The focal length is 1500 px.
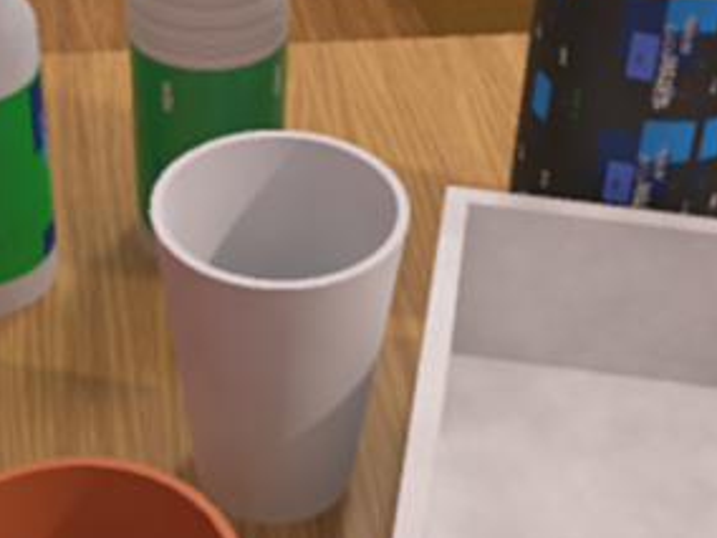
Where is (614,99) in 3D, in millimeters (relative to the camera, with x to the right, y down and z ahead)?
(88, -58, 512)

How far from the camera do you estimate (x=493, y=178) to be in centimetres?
66.1

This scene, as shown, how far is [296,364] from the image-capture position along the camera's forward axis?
0.448 meters

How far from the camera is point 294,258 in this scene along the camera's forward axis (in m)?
0.506

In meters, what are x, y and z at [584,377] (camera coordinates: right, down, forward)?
(0.085, 0.041, 0.562)

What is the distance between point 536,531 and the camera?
0.504 m

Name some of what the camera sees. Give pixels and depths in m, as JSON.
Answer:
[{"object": "bottle", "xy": [203, 23], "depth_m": 0.527}]

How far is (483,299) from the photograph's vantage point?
549 millimetres

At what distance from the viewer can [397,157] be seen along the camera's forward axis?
2.194 feet

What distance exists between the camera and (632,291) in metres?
0.537

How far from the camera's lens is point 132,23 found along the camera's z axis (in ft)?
1.785
